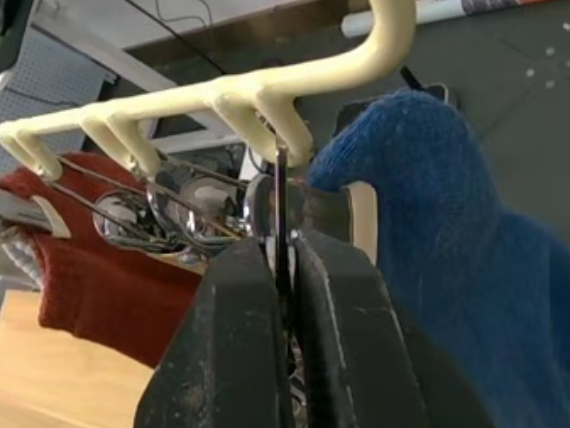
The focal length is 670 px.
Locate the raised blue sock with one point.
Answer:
(476, 271)

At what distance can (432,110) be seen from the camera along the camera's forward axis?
133 mm

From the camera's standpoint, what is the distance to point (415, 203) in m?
0.14

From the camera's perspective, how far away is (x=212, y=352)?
70 mm

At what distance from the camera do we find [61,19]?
115.6 cm

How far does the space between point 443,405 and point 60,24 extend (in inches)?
48.26

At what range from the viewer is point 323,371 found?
0.07 meters

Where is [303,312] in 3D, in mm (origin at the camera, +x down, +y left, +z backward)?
(12, -2, -85)

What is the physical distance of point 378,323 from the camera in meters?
0.07

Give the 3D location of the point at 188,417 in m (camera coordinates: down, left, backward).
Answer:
(0.020, 0.010, -0.065)

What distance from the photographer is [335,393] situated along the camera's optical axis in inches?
2.66

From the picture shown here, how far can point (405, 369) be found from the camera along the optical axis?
0.227ft
